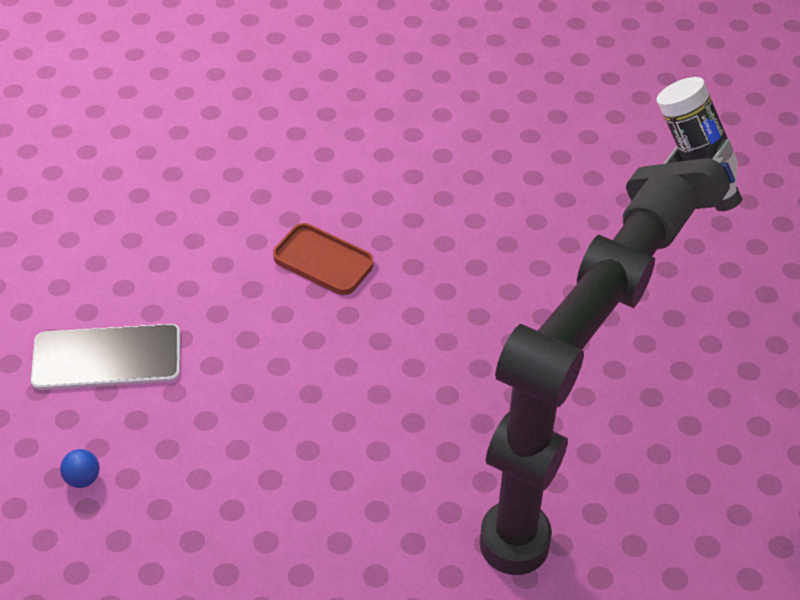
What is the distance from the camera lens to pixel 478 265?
67.28 inches

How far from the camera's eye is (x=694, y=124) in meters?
1.49

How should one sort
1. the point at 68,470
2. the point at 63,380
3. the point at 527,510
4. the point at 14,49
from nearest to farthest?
the point at 527,510, the point at 68,470, the point at 63,380, the point at 14,49

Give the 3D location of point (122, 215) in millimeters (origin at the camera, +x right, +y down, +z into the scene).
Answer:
(-332, -101, 1755)

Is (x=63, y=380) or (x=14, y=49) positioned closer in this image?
(x=63, y=380)

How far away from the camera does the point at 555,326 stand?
1265 millimetres

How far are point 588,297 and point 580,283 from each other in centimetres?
3.2

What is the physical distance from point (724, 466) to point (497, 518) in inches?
10.62

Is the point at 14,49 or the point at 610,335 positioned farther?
the point at 14,49

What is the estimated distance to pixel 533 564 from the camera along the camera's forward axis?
1435 millimetres

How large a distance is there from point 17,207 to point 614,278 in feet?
2.55

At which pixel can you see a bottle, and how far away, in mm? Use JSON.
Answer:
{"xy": [697, 128], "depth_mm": 1493}

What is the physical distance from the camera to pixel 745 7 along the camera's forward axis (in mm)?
2017

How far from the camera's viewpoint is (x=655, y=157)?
182.7 centimetres

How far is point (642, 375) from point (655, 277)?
0.477 feet

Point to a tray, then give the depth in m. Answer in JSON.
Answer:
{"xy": [323, 258], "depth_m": 1.710}

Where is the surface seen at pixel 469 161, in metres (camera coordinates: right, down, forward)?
(0.086, -0.172, 1.819)

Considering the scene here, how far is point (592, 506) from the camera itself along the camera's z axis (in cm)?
149.9

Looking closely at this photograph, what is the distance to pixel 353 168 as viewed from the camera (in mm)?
1809
